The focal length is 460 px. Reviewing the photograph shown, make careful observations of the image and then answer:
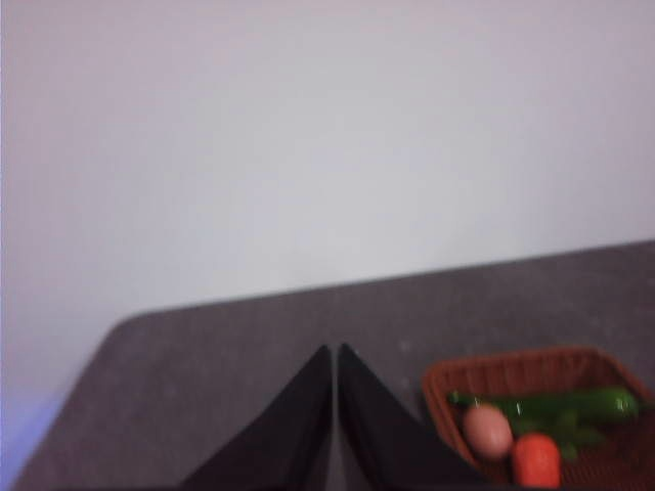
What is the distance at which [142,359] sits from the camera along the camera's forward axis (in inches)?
26.40

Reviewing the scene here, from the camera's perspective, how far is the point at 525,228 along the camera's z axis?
0.82m

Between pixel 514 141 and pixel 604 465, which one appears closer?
pixel 604 465

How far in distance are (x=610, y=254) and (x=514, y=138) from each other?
28.8 cm

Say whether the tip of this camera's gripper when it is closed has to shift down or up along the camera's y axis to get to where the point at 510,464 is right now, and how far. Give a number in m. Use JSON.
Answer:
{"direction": "down", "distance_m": 0.171}

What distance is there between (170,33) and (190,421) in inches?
20.15

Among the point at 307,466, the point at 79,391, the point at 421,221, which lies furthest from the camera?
the point at 421,221

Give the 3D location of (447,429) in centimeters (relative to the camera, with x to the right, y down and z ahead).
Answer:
(10.0, 16.4, 41.7)

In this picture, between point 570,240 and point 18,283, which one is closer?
point 18,283

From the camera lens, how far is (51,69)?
2.105 feet

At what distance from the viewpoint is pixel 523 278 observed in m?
0.78

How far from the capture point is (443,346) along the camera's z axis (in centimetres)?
62.8

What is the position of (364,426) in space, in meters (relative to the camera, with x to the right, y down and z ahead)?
(0.005, 0.032, 0.082)

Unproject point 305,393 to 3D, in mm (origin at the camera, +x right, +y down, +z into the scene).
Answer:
(-6, 30, 94)

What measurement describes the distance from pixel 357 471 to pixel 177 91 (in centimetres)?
67.6

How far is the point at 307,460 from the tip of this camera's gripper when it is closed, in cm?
4.0

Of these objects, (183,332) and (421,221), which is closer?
(183,332)

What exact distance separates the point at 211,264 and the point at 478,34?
1.791 feet

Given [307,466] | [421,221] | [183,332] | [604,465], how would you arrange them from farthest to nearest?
[421,221], [183,332], [604,465], [307,466]

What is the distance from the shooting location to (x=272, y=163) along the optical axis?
2.368 ft

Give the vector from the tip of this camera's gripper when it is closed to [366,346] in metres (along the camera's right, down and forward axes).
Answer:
(0.043, 0.110, 0.523)

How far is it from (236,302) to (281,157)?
0.26m

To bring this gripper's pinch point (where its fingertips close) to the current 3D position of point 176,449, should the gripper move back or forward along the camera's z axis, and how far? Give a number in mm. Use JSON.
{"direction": "forward", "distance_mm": 386}

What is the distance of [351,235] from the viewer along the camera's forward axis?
78.3 centimetres

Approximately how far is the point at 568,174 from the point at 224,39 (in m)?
0.59

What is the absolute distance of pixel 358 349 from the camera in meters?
0.64

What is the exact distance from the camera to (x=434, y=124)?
2.392ft
